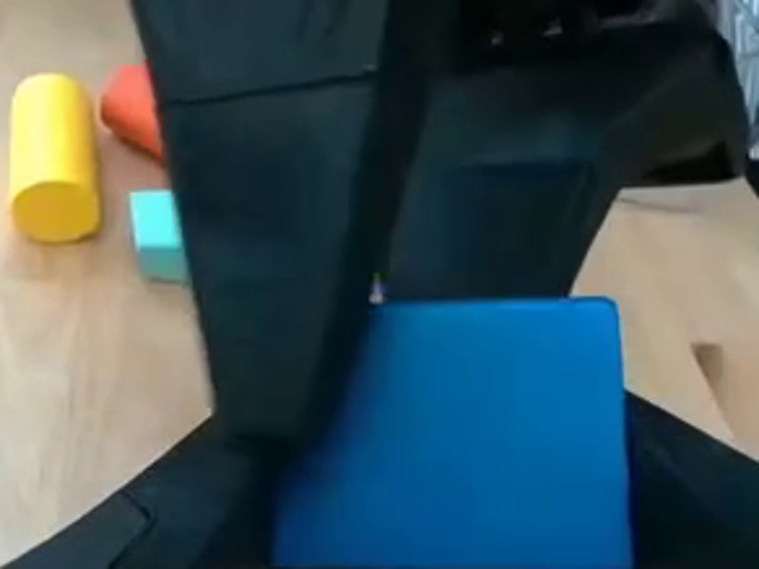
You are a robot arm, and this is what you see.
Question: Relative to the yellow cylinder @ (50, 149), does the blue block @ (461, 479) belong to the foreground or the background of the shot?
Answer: The foreground.

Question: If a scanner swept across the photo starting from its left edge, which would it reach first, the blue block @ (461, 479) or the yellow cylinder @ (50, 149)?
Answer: The yellow cylinder.

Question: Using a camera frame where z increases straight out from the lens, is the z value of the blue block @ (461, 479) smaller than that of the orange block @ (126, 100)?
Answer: Yes.

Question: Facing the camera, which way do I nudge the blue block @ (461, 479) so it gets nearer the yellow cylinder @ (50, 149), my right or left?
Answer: Right.

